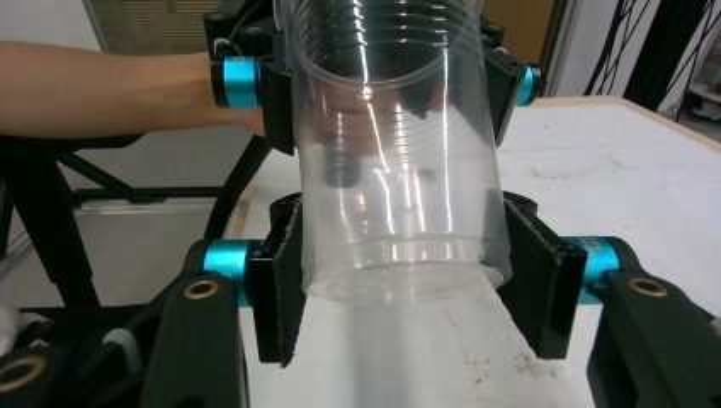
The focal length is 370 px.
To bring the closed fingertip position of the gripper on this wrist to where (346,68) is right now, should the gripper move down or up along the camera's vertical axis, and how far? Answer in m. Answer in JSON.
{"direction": "up", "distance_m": 0.038}

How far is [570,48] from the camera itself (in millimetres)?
1695

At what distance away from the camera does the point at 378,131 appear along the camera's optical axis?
0.083m

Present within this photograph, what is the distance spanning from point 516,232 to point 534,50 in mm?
1933

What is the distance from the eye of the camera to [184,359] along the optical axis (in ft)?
0.173

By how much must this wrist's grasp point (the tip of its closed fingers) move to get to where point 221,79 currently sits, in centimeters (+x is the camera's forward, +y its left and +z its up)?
(0.5, 5.3, 4.6)

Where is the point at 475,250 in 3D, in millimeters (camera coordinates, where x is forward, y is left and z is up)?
(81, -25, -10)

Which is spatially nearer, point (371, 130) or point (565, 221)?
point (371, 130)

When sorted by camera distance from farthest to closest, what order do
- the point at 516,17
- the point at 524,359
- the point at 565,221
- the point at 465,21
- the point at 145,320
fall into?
1. the point at 516,17
2. the point at 565,221
3. the point at 524,359
4. the point at 465,21
5. the point at 145,320

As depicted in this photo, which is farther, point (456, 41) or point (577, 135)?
point (577, 135)

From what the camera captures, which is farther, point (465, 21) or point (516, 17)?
point (516, 17)

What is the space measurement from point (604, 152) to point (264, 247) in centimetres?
44.8

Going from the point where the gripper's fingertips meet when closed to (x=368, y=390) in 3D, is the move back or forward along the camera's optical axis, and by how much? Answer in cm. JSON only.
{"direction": "forward", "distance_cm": 7.8}

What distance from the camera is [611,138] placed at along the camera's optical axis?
439mm

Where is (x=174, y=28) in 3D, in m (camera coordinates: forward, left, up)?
(2.043, 1.034, 0.978)

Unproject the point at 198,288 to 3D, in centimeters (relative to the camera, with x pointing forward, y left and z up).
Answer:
(6.9, 3.0, -1.6)

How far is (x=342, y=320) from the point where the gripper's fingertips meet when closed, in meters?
0.133

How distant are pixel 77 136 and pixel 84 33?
2262 mm

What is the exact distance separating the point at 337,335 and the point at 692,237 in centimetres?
28.6

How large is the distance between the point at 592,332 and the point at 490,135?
7.28 inches

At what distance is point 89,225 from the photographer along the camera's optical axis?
137.1cm

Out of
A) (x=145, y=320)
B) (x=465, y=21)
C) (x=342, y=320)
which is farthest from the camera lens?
(x=342, y=320)

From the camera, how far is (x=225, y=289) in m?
0.068

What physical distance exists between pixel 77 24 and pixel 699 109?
11.351ft

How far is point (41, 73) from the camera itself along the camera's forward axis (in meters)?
0.303

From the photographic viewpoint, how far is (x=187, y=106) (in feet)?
1.025

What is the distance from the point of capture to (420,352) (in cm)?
20.7
